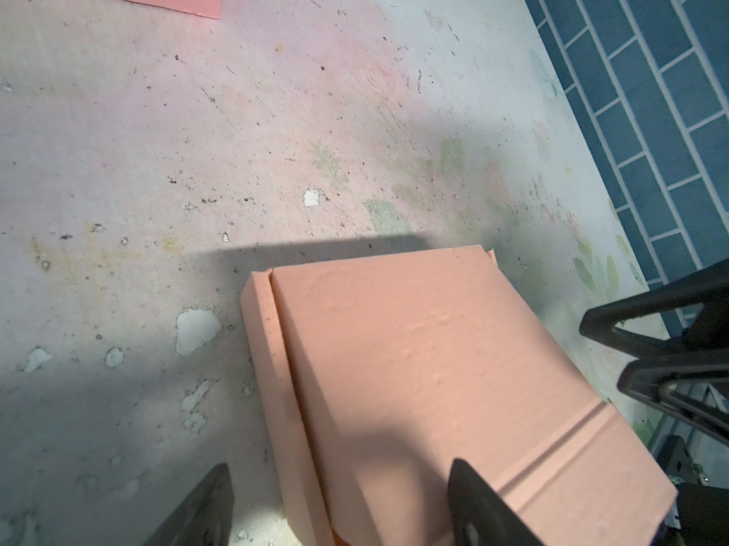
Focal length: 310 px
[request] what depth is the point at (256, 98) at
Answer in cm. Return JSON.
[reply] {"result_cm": 19.5}
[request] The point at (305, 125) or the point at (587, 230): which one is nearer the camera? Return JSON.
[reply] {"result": "point at (305, 125)"}
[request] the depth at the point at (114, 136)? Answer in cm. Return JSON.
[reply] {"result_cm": 14.1}
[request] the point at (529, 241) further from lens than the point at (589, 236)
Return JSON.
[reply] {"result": false}
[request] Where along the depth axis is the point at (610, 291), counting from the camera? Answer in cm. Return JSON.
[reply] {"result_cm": 42.8}
